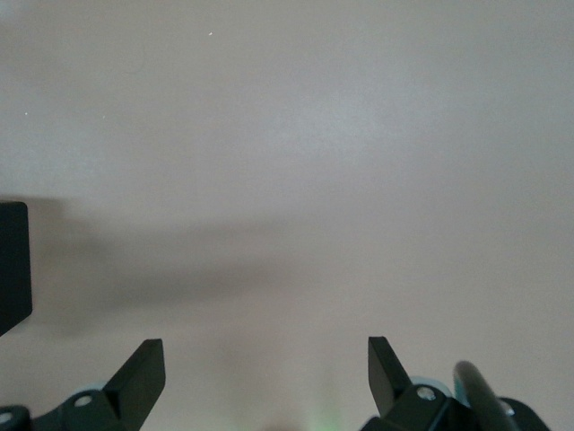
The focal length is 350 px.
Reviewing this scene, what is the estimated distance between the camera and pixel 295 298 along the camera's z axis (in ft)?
2.18

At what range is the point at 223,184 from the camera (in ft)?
2.08

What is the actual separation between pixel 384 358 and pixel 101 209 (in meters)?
0.64

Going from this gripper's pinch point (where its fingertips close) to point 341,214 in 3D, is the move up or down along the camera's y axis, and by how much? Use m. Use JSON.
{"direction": "up", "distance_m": 0.065}

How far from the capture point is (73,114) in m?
0.61

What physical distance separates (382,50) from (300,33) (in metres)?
0.15

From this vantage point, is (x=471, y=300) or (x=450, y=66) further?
(x=471, y=300)

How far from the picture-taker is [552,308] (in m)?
0.67

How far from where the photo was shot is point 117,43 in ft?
1.96

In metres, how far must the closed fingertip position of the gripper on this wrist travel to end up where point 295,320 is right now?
0.53

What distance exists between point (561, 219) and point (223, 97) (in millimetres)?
660

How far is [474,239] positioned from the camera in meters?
0.65

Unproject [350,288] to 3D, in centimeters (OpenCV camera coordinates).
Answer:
(11.6, 13.7, 66.2)

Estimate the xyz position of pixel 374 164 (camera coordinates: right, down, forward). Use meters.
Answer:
(0.154, -0.094, 0.627)

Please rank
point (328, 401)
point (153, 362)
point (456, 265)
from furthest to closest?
point (328, 401) > point (456, 265) > point (153, 362)

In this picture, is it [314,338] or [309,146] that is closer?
[309,146]

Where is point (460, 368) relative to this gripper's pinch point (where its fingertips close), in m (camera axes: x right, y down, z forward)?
(0.229, 0.134, 0.275)

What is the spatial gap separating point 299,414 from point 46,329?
0.53m

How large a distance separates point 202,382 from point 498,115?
754 millimetres

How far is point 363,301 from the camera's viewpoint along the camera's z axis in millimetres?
666

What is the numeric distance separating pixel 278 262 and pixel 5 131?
0.55 meters

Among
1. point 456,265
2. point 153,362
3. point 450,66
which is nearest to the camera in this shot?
point 153,362

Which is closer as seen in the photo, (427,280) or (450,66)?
(450,66)

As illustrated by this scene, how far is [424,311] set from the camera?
0.67 m

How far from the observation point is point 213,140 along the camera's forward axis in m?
0.62

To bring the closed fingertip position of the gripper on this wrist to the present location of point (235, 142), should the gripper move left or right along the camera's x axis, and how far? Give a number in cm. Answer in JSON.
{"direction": "left", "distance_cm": 8.6}

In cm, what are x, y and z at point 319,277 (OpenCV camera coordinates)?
(5.8, 11.6, 65.9)
